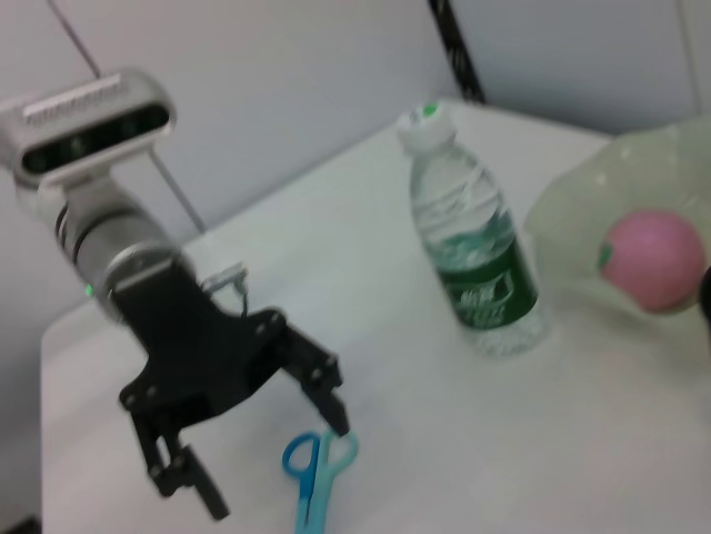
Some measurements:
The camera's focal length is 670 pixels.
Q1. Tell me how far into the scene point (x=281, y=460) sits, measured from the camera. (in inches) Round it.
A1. It's roughly 18 in from the lens.

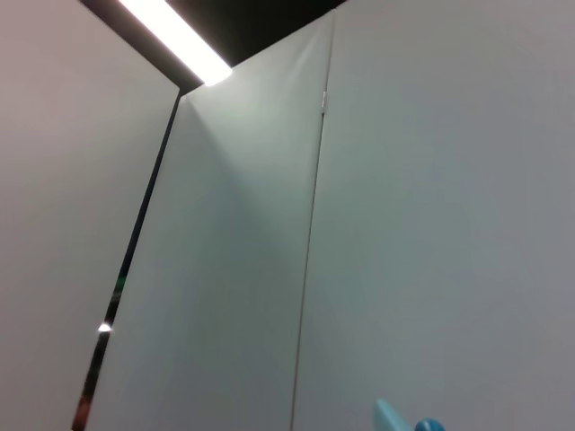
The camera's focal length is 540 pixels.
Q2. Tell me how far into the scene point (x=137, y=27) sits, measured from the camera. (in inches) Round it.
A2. It's roughly 84 in from the lens.

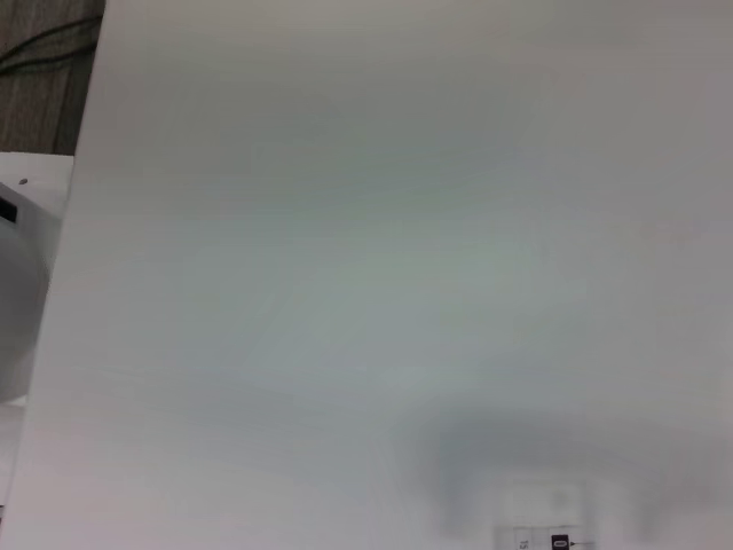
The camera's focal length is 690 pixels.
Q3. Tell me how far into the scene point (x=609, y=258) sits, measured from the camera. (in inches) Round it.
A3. It's roughly 9 in from the lens.

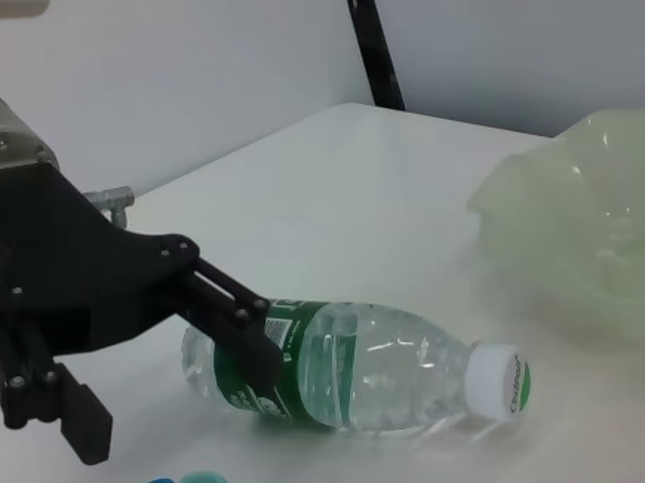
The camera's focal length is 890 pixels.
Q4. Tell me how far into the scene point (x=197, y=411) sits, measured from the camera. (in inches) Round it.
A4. It's roughly 19 in from the lens.

